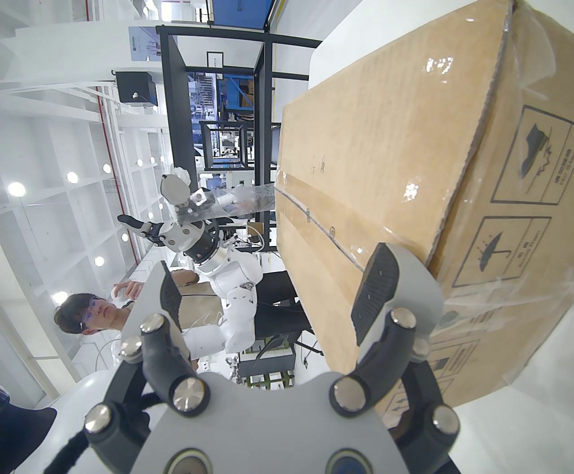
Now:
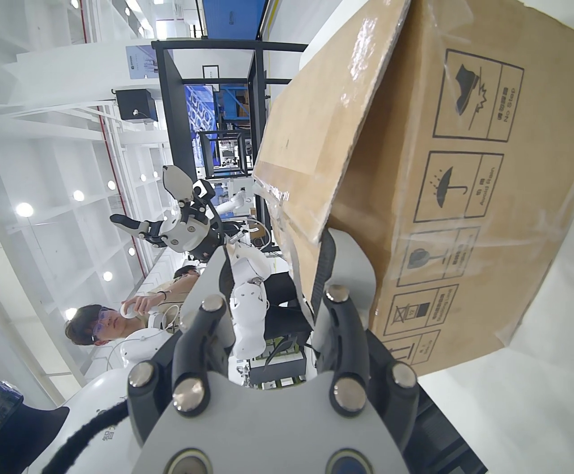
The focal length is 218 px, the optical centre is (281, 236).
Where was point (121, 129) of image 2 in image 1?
[119, 111]
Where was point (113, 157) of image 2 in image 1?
[110, 140]
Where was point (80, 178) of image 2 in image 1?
[75, 159]
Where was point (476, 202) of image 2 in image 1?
[516, 265]
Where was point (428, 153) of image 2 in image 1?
[482, 219]
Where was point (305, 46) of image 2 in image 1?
[317, 42]
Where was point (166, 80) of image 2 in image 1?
[169, 66]
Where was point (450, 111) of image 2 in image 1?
[514, 174]
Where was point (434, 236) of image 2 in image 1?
[468, 298]
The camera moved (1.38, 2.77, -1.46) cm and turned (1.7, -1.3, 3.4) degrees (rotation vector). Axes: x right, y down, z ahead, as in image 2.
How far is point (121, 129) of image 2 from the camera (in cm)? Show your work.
In image 1: (119, 111)
Lens distortion: too large to triangulate
Depth ≈ 419.6 cm
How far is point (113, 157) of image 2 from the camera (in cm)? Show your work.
In image 1: (110, 140)
Lens distortion: too large to triangulate
Depth ≈ 422.3 cm
